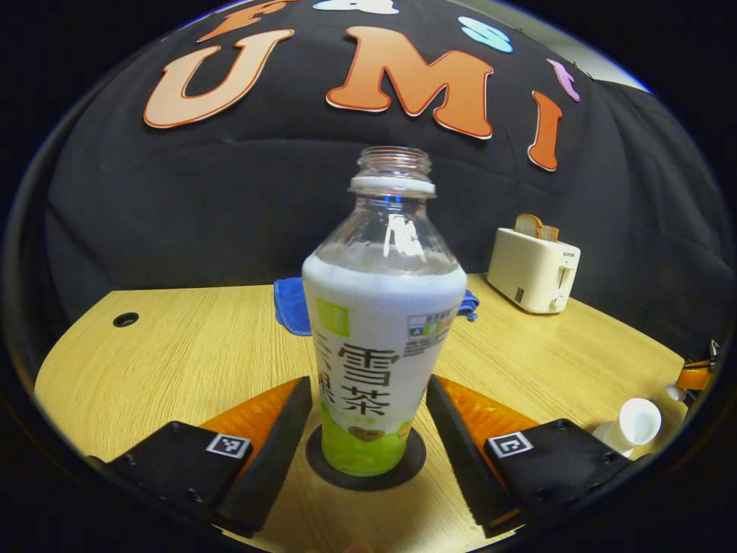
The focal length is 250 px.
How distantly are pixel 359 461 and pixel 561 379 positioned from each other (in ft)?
0.83

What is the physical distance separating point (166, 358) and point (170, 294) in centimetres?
24.7

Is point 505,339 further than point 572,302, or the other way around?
point 572,302

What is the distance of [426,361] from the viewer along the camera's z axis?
8.8cm

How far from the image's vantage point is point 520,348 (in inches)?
11.13

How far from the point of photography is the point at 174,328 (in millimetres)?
278

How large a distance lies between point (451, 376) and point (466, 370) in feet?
0.08

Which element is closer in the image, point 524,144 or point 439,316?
point 439,316

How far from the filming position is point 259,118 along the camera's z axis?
13.25 inches

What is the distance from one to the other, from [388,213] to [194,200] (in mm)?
460

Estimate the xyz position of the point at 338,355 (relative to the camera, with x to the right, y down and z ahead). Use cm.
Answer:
(-1.1, 3.3, 8.5)

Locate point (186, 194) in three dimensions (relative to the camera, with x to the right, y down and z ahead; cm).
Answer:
(-34.8, -18.0, 35.1)

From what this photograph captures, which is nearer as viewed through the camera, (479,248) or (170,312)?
(170,312)

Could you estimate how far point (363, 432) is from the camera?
3.91 inches

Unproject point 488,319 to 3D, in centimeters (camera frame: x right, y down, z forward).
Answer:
(20.9, 8.5, 38.4)

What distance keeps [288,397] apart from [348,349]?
2.65 inches

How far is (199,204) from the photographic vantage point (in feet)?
1.21

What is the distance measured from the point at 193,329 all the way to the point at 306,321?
17.9 cm

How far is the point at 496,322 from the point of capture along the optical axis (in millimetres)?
372

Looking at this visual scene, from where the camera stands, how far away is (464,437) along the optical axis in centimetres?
7.5

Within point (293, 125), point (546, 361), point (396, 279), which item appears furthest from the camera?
point (293, 125)

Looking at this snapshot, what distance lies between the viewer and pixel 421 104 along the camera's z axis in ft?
1.34

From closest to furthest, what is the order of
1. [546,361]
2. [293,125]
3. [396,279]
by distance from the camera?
1. [396,279]
2. [546,361]
3. [293,125]
